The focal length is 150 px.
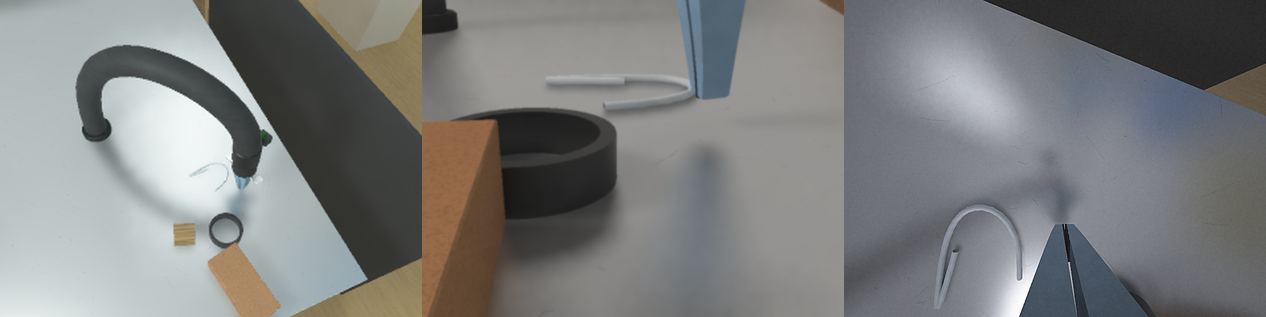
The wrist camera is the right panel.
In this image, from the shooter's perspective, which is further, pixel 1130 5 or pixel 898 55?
pixel 1130 5

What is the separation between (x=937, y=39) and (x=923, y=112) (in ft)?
0.259

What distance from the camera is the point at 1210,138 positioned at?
0.559ft

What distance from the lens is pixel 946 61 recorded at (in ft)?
0.513

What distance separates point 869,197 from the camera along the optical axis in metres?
0.154

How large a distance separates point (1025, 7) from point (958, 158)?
1.685 feet

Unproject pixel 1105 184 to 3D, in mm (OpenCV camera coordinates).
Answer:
(56, 29, 165)

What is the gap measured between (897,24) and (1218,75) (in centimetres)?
68.8

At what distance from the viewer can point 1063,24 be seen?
0.437m

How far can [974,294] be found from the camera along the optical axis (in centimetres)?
15.9

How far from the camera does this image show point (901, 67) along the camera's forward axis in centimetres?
15.4

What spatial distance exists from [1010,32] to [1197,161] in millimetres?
253

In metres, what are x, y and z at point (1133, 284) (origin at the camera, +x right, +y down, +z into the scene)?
(0.089, 0.143, 0.167)

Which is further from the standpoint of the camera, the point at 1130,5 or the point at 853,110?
the point at 1130,5

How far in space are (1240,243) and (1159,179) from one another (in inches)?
4.84

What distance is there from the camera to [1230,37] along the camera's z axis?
0.327 meters

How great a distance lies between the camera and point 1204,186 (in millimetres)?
170

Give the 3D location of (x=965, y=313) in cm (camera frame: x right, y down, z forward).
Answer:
(-9.8, 17.0, 15.9)

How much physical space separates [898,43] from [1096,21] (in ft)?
1.440

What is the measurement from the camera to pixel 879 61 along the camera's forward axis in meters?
0.153
